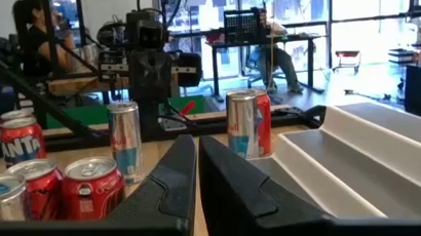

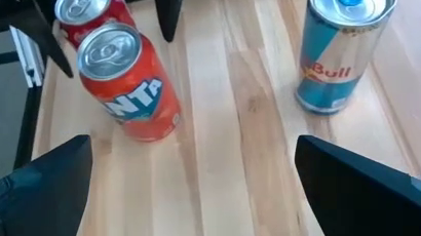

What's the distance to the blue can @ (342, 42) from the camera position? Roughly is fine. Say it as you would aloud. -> Two hundred thirty-one millimetres
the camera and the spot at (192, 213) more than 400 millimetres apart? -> No
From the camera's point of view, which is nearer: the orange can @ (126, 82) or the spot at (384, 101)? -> The orange can @ (126, 82)
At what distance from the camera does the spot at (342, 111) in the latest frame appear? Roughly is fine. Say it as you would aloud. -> Three hundred thirty-four millimetres
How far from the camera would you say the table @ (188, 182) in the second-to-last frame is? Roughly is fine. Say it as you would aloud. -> Seventy-four millimetres
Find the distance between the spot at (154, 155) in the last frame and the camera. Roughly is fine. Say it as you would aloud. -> Three hundred forty millimetres
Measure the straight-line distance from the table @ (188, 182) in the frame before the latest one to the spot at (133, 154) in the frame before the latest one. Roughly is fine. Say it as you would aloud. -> Four hundred ninety-eight millimetres
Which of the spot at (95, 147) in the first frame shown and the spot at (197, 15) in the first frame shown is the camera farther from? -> The spot at (197, 15) in the first frame shown
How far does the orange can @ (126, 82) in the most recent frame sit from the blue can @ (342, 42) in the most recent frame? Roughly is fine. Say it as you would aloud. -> One hundred fifty-two millimetres
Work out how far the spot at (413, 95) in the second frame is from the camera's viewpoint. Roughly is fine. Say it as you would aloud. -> Three hundred thirty-two millimetres
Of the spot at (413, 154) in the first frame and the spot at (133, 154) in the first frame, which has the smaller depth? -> The spot at (413, 154) in the first frame
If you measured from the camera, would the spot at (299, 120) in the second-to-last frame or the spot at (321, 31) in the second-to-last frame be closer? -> The spot at (299, 120) in the second-to-last frame
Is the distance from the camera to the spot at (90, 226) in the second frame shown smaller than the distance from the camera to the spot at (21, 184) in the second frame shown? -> No
